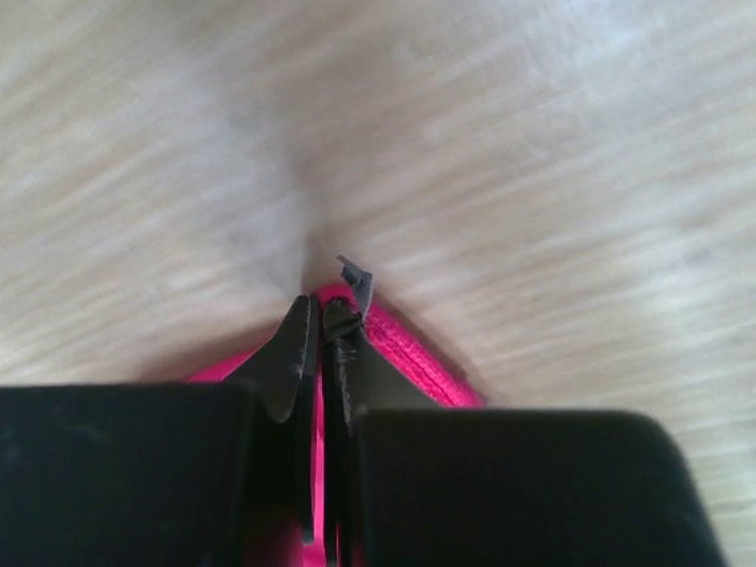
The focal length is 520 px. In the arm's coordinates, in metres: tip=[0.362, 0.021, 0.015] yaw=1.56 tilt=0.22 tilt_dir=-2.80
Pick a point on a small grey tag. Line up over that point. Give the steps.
Small grey tag: at (361, 280)
Spot straight below the gripper: (323, 300)
Error right in the image ≈ 0.011 m
Error up in the image ≈ 0.012 m
Image right, in the arm's axes = (cos(yaw), sin(yaw)) = (cos(1.56), sin(1.56)) = (0.011, 1.000)
Image up, in the arm's axes = (-sin(yaw), cos(yaw)) = (-1.000, 0.011)
Move = error right × image right + error up × image up = 0.011 × (0.011, 1.000) + 0.012 × (-1.000, 0.011) = (-0.012, 0.011) m
Target = tip + move = (0.362, 0.021) + (-0.012, 0.011) = (0.350, 0.032) m
Distance to move = √((-0.012)² + 0.011²) = 0.016 m
Already lined up (within 0.02 m)? 0.016 < 0.02, so yes
